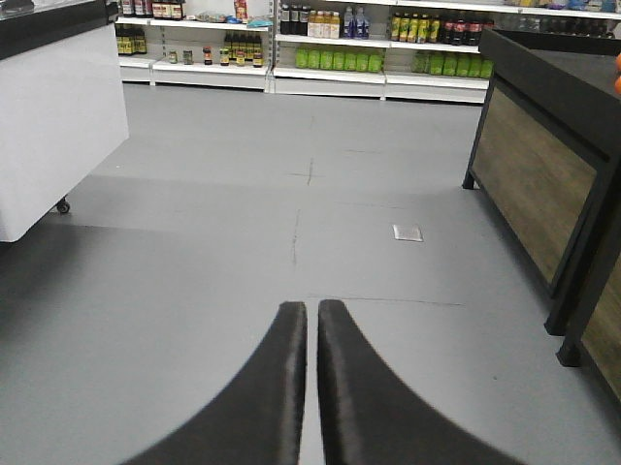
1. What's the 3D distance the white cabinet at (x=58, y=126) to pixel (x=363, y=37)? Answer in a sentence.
The distance is about 9.6ft.
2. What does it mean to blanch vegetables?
Boiling them briefly, then cooling them quickly.
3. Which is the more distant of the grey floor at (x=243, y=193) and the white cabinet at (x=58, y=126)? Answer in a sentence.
It's the grey floor.
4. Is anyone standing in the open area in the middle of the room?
No, nobody is there.
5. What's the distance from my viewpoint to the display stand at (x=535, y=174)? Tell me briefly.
Roughly 5.6ft.
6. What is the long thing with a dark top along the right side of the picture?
It is a display stand or counter with a dark frame and a brown side panel.
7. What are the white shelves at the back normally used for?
They are normally used for storing and displaying goods for people to pick from.
